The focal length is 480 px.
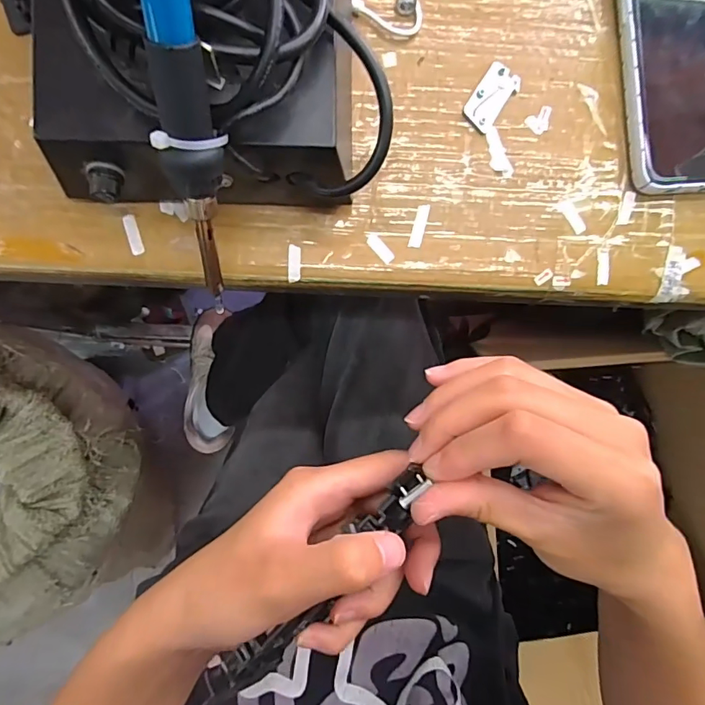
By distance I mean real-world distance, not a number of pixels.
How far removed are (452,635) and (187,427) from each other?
1.648 feet

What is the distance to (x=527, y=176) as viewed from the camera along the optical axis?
0.839 ft

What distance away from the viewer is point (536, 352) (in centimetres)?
76.4

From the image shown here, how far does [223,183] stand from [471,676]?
388 mm

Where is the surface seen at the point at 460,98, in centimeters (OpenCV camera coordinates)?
(5.7, -13.5, 25.3)

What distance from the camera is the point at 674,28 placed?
0.820 feet

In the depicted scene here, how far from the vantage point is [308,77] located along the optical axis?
0.649 feet

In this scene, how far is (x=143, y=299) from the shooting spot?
2.842 ft

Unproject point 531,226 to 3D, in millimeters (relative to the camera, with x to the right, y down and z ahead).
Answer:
(96, -68, 257)

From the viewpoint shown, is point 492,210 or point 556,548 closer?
point 556,548

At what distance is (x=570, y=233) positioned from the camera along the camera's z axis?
258 mm

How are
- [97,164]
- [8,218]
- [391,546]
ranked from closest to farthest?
[391,546] < [97,164] < [8,218]

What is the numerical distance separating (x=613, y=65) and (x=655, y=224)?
9.0 cm

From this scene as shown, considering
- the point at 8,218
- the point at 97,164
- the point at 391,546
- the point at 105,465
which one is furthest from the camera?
the point at 105,465

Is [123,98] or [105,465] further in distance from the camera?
[105,465]

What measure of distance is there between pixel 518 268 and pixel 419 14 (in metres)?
0.143

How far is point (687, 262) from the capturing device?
260 millimetres

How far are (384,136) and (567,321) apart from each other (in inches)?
24.39

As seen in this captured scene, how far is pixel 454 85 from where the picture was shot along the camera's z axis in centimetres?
25.4

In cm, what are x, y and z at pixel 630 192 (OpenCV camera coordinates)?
(15.2, -8.8, 26.0)

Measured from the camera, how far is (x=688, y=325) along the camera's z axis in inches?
24.40

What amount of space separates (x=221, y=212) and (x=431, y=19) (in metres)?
0.152

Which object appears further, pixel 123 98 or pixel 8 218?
pixel 8 218
